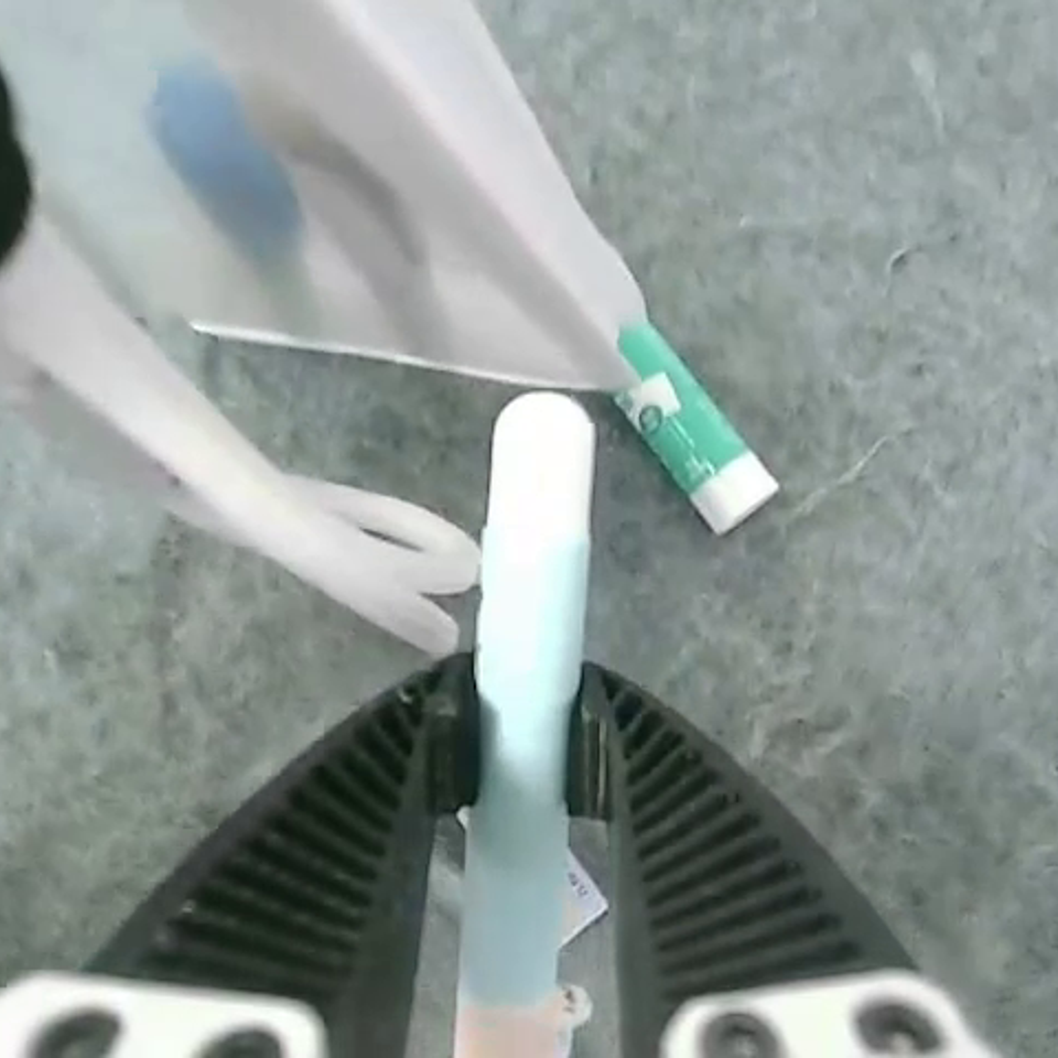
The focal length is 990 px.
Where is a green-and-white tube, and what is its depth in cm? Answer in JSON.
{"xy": [686, 430], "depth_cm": 25.0}
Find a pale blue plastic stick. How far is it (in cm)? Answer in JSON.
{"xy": [532, 519], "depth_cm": 12.5}
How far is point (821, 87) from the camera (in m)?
0.310
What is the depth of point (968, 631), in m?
0.261
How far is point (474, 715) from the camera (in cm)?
12.6
